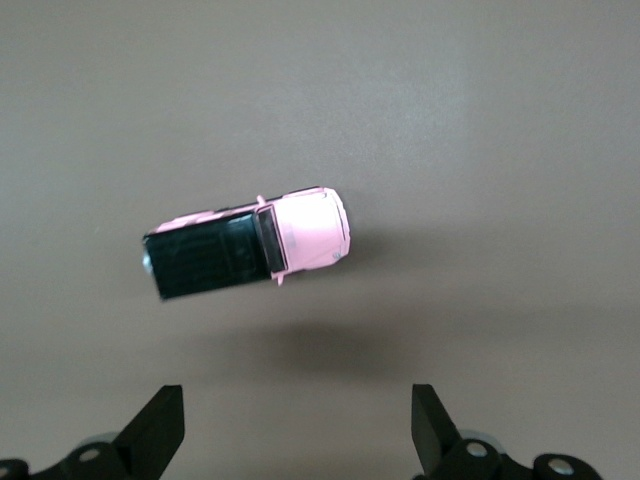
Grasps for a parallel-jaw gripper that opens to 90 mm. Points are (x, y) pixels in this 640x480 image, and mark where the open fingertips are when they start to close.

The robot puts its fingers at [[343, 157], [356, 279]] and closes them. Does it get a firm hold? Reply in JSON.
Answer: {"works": false, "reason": "slips"}

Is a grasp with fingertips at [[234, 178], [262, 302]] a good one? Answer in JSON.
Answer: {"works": true}

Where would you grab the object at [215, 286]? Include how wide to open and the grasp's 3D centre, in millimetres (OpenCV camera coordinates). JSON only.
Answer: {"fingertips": [[242, 189], [269, 290]], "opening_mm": 68, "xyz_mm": [-44, -2, 253]}

